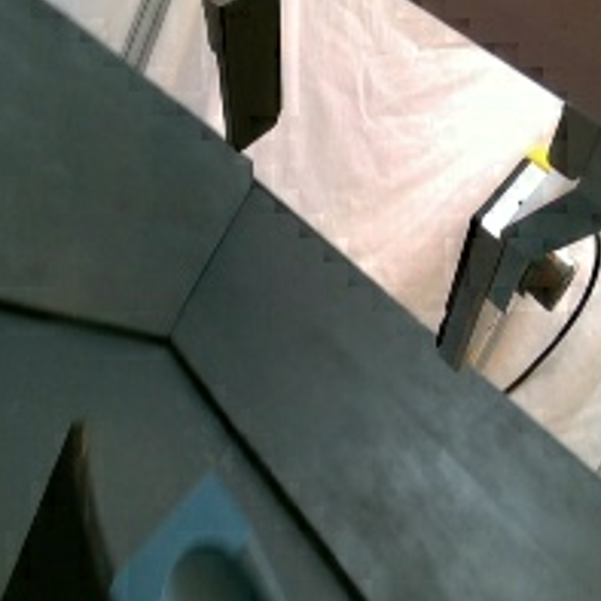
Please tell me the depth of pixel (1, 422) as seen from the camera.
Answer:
Around 10.7 in
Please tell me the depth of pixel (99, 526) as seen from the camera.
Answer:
Around 6.5 in
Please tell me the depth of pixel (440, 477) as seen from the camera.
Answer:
Around 15.2 in
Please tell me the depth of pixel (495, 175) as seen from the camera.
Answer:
Around 24.9 in
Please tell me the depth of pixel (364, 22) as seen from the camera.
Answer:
Around 33.3 in
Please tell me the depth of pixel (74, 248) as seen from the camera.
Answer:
Around 16.0 in
